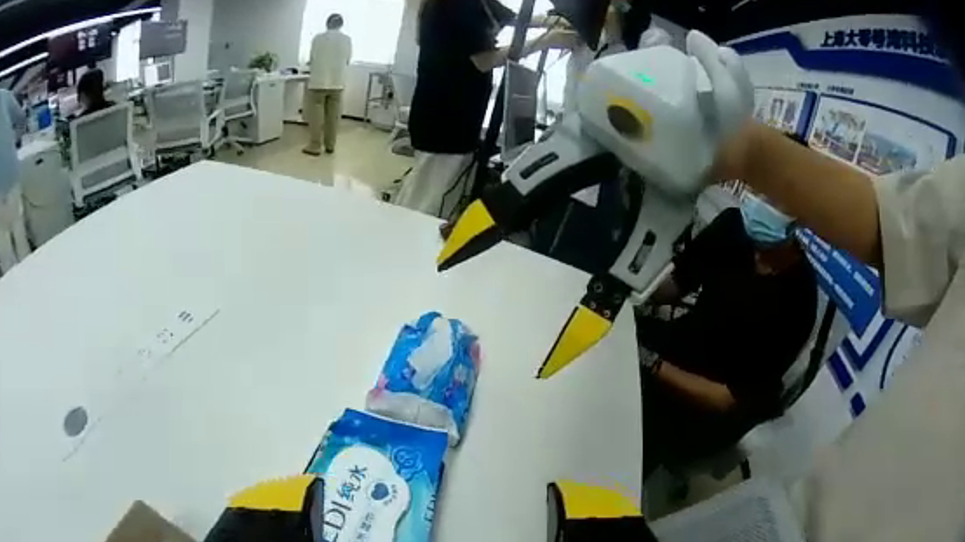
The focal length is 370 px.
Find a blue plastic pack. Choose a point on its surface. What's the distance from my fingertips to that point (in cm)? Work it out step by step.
Where the fingertips would meet: pixel (429, 453), depth ≈ 12.4 cm
Blue plastic pack: pixel (429, 373), depth ≈ 34.5 cm
Ahead = object depth − fingertip depth = 34.5 − 12.4 = 22.1 cm
Right of the fingertips ≈ -0.4 cm
Down from the fingertips ≈ 0.8 cm
Total distance = √(ahead² + right² + down²) = √(22.1² + (-0.4)² + 0.8²) = 22.1 cm
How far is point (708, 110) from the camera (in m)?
0.112
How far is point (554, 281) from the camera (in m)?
0.636
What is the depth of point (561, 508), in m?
0.093
